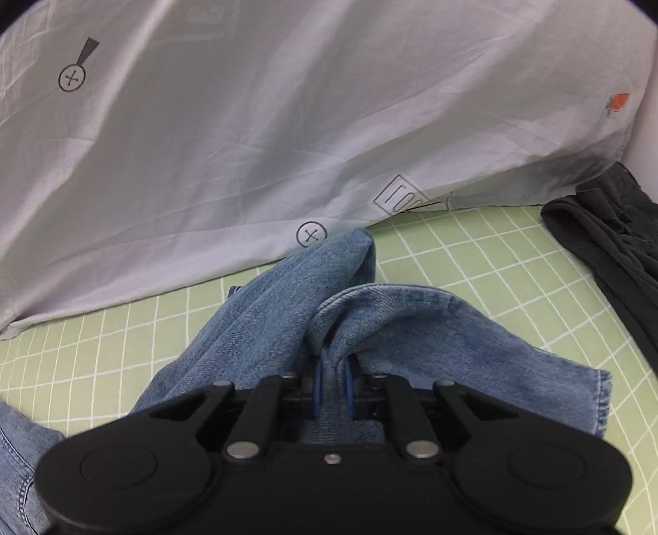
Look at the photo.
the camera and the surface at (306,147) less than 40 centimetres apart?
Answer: yes
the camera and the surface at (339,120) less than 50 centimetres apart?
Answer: yes
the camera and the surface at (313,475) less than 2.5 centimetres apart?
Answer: no
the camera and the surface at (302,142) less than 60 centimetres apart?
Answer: yes
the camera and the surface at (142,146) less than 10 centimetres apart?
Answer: no
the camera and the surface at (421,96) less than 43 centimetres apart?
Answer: yes
